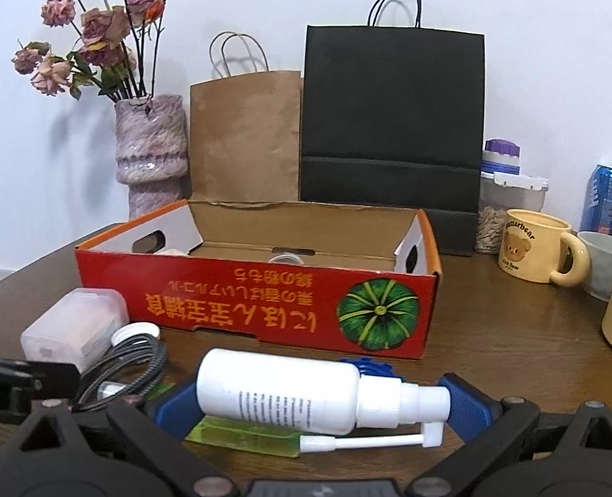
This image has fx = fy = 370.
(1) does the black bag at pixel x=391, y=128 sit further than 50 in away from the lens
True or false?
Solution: False.
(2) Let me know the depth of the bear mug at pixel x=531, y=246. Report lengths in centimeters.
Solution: 41.2 cm.
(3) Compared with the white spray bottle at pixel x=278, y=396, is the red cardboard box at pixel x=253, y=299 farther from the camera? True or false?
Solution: True.
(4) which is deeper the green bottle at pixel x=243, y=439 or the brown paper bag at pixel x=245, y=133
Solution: It would be the brown paper bag.
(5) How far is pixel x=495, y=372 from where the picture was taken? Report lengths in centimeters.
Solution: About 25.3 cm.
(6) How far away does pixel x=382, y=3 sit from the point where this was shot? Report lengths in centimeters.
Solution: It's about 52.2 cm away.
